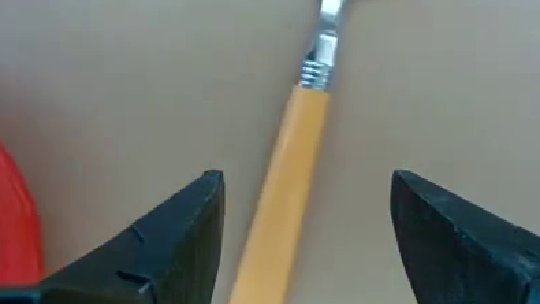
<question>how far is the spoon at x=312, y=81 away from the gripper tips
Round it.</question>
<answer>10 cm</answer>
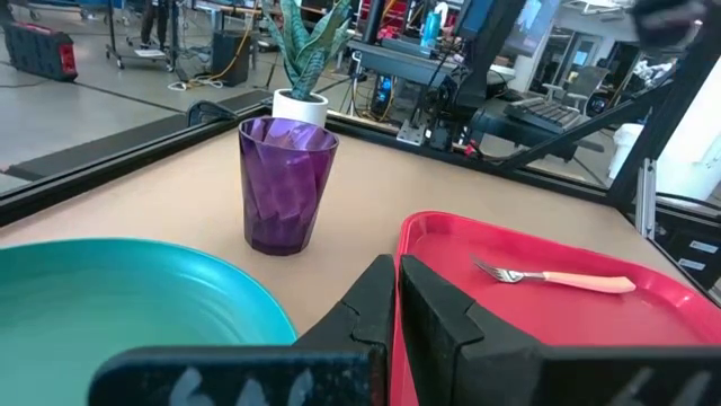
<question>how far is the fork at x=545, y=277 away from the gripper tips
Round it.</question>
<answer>38 cm</answer>
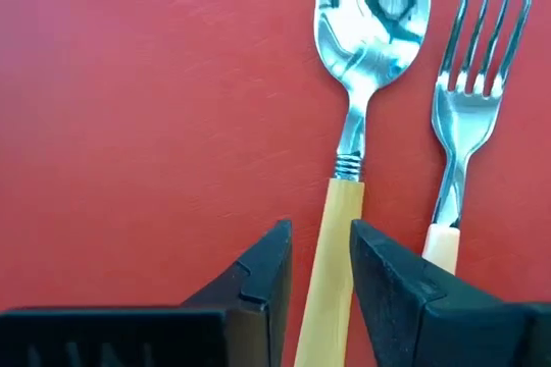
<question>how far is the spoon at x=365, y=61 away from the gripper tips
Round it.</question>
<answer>7 cm</answer>
